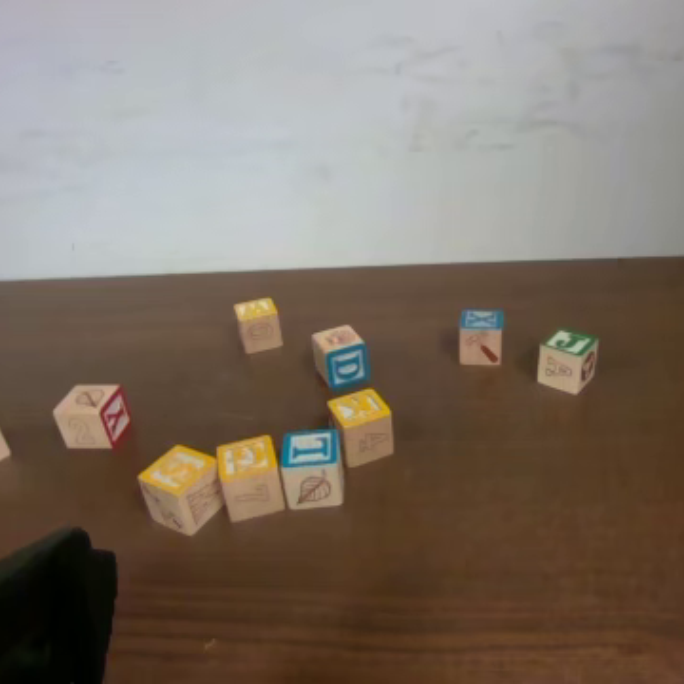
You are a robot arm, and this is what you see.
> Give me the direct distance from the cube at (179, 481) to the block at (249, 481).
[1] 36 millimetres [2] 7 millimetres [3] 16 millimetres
1
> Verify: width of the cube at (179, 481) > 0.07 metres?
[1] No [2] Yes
1
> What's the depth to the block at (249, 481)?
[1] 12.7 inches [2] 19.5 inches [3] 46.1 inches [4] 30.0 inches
1
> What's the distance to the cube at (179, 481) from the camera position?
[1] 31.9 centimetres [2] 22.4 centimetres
1
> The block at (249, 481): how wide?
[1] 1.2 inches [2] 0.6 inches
1
